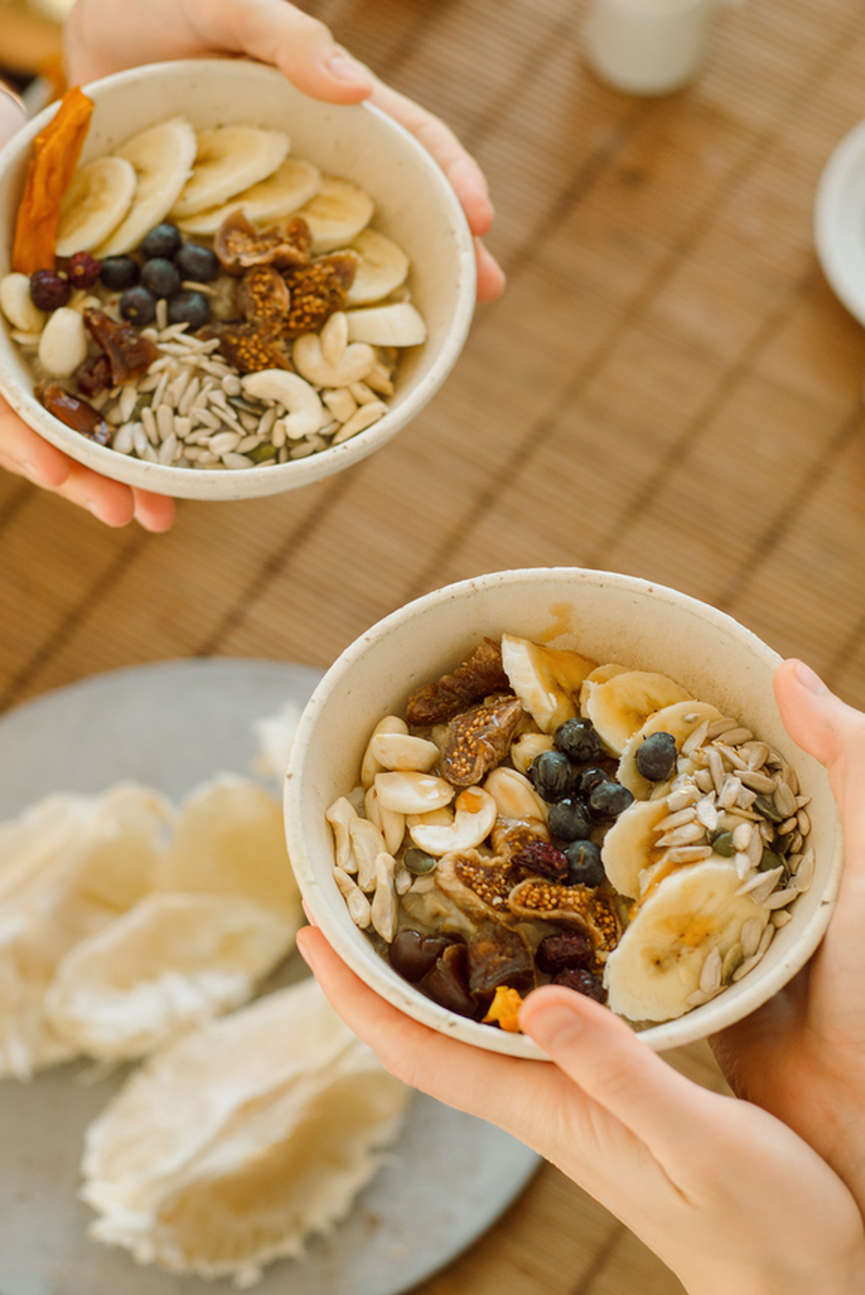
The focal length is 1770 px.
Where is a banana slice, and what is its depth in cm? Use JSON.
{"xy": [677, 941], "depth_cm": 46.2}
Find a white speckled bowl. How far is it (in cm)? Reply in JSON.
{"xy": [603, 639], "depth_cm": 50.4}
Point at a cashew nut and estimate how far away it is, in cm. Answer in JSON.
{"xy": [461, 826], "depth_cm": 48.1}
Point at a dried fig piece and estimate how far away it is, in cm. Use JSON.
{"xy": [569, 909], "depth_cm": 46.8}
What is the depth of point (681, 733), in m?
0.49
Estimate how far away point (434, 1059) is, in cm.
46.7
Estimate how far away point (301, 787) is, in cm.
46.8
